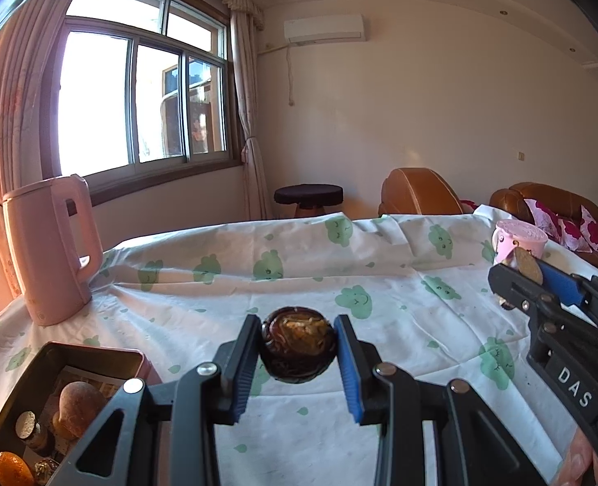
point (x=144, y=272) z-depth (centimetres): 33.6
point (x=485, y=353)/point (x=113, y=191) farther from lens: point (x=113, y=191)
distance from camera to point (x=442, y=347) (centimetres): 20.4
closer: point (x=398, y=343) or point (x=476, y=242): point (x=398, y=343)
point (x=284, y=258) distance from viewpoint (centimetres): 36.5
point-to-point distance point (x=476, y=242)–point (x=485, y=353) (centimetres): 26.8
